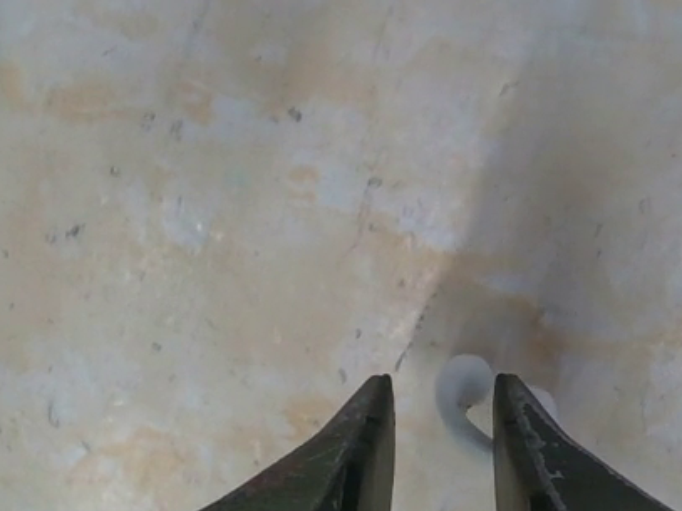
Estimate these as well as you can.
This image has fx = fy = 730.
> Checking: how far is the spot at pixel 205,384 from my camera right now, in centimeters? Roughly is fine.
19
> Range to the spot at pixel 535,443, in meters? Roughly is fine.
0.10
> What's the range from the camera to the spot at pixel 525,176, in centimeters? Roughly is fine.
15
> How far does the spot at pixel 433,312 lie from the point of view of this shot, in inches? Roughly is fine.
6
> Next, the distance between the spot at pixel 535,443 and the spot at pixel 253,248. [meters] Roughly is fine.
0.09
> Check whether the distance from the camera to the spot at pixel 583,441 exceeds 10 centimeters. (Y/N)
Y
